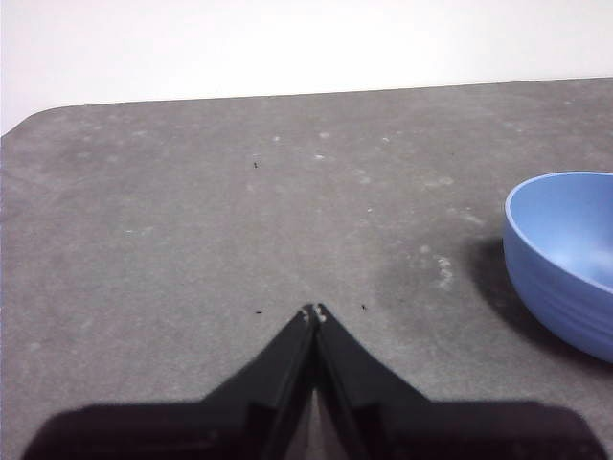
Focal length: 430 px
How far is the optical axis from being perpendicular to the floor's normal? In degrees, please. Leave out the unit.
33
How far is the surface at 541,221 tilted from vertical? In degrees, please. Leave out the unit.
21
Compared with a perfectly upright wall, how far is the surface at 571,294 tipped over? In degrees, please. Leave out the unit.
12
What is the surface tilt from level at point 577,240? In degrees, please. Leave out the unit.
56
